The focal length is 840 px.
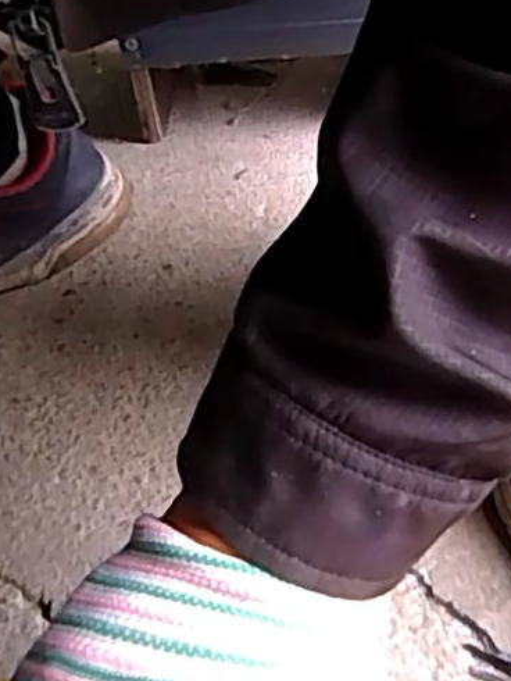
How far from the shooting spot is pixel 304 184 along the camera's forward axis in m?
0.597

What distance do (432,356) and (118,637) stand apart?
0.110 meters

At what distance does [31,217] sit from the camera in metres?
0.517

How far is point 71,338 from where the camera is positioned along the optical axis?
20.65 inches

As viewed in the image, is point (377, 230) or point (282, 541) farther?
point (282, 541)

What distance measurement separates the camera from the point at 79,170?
1.780ft

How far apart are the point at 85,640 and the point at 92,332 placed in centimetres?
30.5

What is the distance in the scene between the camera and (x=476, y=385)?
20.5cm

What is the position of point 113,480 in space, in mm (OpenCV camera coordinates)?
(-71, 70, 452)

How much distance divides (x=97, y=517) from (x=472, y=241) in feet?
0.967

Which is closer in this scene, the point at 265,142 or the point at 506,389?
the point at 506,389

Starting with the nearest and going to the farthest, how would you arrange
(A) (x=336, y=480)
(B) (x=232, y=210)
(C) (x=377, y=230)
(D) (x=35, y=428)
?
(C) (x=377, y=230) → (A) (x=336, y=480) → (D) (x=35, y=428) → (B) (x=232, y=210)

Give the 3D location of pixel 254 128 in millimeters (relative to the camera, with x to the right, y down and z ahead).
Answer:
(0, -167, 645)

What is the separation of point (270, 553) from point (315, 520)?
0.63 inches

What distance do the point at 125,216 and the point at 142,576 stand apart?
1.242 feet

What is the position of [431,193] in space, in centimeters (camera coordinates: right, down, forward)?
(4.5, -3.8, 20.7)

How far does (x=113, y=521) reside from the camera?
1.429 ft

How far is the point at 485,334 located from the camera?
216 millimetres

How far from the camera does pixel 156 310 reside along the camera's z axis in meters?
0.529

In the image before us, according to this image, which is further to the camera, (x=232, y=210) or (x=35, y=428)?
(x=232, y=210)

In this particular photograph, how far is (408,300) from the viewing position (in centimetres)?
20.2

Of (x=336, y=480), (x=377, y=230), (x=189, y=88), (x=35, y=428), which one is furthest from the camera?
(x=189, y=88)

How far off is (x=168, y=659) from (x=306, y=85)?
556 mm
